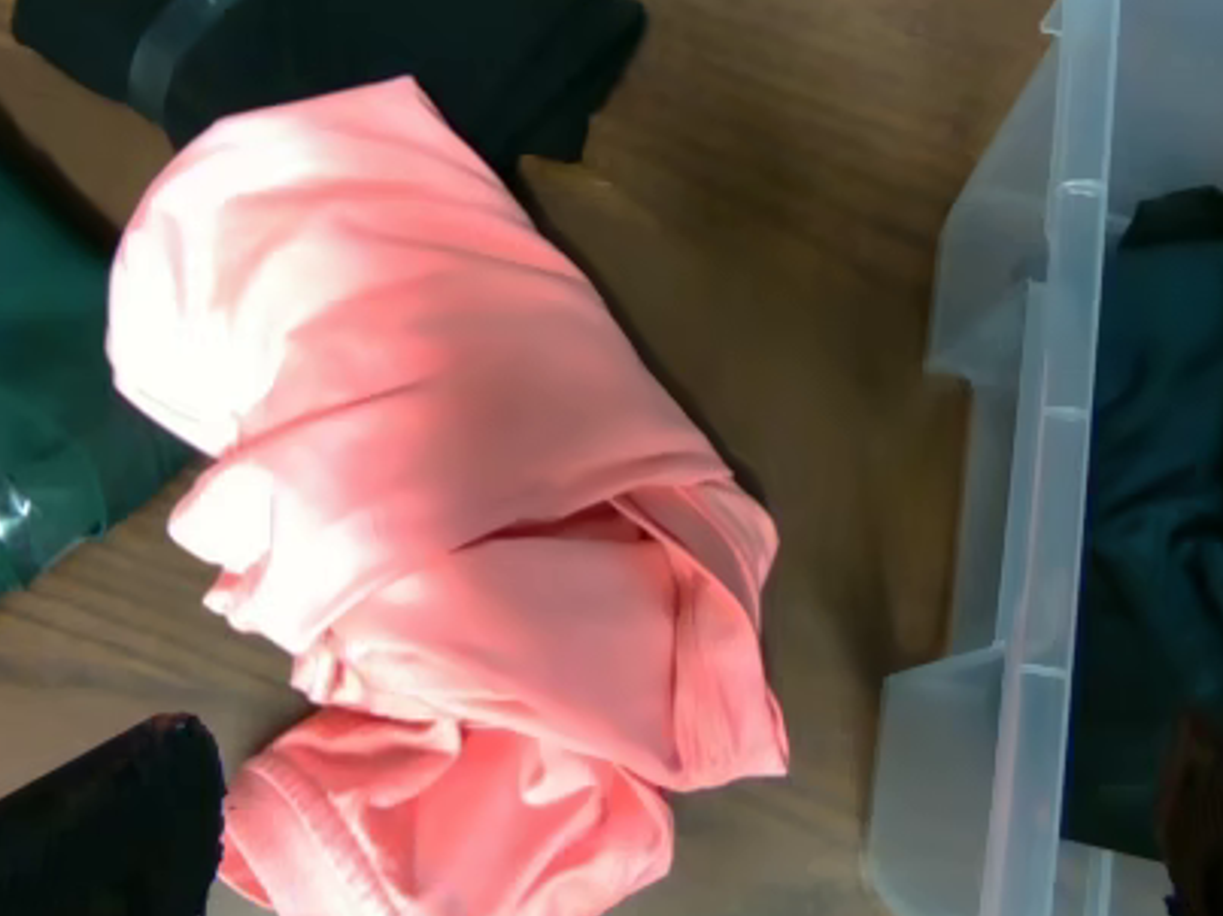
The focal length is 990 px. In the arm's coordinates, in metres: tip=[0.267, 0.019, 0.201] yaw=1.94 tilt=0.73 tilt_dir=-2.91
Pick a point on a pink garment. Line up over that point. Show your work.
Pink garment: pixel (453, 505)
Where the gripper would land: (585, 708)
Offset right in the image: about -0.034 m
Offset up in the image: about 0.048 m
Image right, in the arm's axes = (cos(yaw), sin(yaw)) = (cos(1.94), sin(1.94)) = (-0.361, 0.933)
Image up, in the arm's axes = (-sin(yaw), cos(yaw)) = (-0.933, -0.361)
Move = offset right * image right + offset up * image up = -0.034 * (-0.361, 0.933) + 0.048 * (-0.933, -0.361) = (-0.033, -0.049) m
Goal = tip + move = (0.267, 0.019) + (-0.033, -0.049) = (0.234, -0.030) m
Distance to move = sqrt((-0.033)^2 + (-0.049)^2) = 0.059 m
Already lined up (within 0.02 m)? 0.059 >= 0.02, so no
